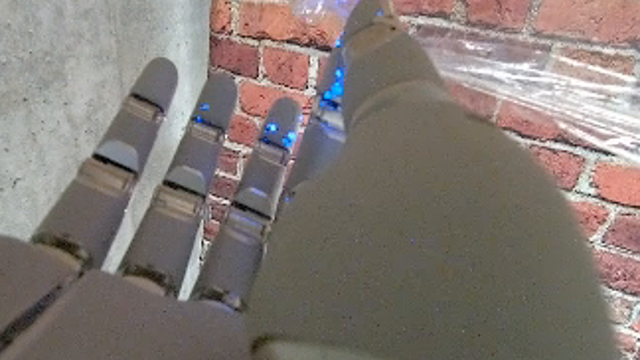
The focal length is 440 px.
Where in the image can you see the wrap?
(601,105)

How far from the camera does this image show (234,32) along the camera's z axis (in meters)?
0.781

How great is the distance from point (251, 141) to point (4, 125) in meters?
0.447

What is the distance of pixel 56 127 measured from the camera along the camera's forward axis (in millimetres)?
600

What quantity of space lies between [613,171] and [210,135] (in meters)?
0.728

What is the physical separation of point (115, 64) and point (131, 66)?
43 mm

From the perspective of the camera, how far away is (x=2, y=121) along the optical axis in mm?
516

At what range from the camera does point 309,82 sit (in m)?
0.786

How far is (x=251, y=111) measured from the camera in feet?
2.769

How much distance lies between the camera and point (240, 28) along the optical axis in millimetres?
776

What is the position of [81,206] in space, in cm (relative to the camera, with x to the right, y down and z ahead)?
(-6.1, 0.6, 10.4)

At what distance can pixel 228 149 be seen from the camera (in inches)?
35.63

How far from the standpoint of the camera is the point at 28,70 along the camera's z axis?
0.539 metres

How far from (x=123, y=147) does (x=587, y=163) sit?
0.742 metres

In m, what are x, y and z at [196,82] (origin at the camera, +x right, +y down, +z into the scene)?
(-0.275, -0.198, 0.941)
